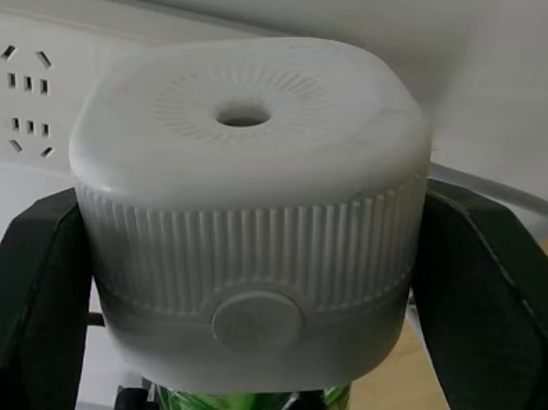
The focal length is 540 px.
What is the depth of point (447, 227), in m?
0.08
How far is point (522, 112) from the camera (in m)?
0.24
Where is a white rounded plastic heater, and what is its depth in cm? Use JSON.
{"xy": [250, 173], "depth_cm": 7.2}
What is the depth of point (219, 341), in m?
0.08
